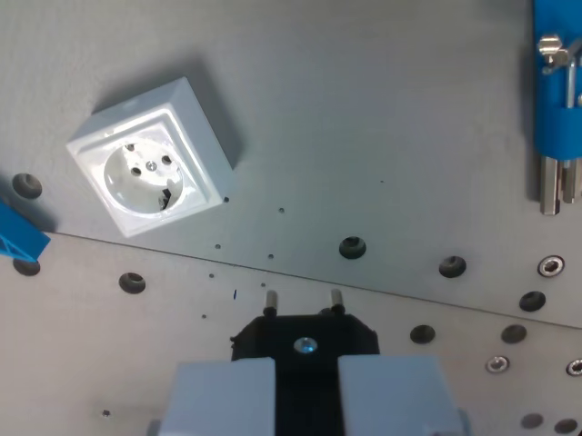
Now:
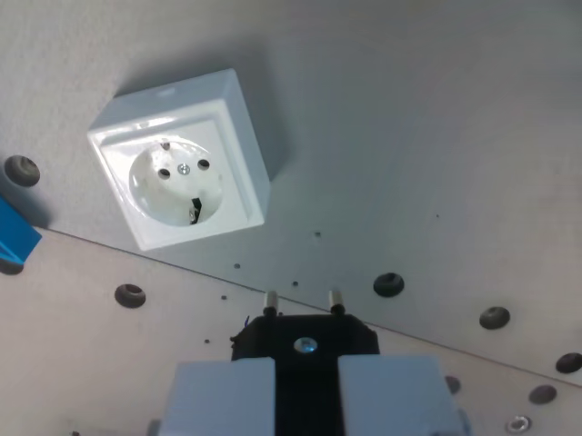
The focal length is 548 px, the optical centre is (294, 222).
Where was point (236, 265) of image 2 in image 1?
[217, 246]
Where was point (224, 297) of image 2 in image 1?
[211, 275]
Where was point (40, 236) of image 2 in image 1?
[49, 239]
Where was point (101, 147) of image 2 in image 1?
[78, 155]
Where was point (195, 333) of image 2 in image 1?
[192, 311]
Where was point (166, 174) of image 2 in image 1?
[138, 172]
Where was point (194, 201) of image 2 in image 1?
[164, 191]
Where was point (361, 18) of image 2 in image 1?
[283, 21]
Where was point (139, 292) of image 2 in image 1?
[140, 280]
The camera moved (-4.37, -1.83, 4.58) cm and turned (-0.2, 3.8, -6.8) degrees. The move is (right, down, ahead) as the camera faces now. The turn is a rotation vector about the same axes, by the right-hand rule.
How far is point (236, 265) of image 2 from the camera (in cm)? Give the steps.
Match in image 1: (217, 246)
Lens distortion: small
Without the rotation = (217, 246) rotated by (0.2, -3.8, 6.8) degrees = (177, 233)
Parallax in x = 177 - 236 = -59 px
Pixels from centre = 177 - 294 = -117 px
Depth = (focal length * move right - pixels from centre * move ahead) / parallax = (548 * (-4.37) - (-117) * 4.58) / (-59) = (-2394.76 - (-535.86)) / (-59) = -1858.9 / (-59) = 31.5 cm
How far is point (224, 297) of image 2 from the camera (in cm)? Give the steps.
Match in image 1: (211, 275)
Lens distortion: small
Without the rotation = (211, 275) rotated by (0.2, -3.8, 6.8) degrees = (168, 261)
Parallax in x = 168 - 224 = -56 px
Pixels from centre = 168 - 294 = -126 px
Depth = (focal length * move right - pixels from centre * move ahead) / parallax = (548 * (-4.37) - (-126) * 4.58) / (-56) = (-2394.76 - (-577.08)) / (-56) = -1817.68 / (-56) = 32.5 cm
